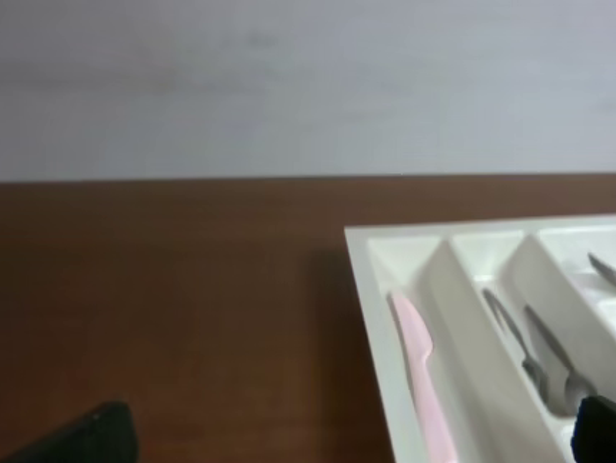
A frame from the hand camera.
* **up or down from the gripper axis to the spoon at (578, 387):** down
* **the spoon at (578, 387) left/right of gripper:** right
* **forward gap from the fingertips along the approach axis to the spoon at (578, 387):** 19.6 cm
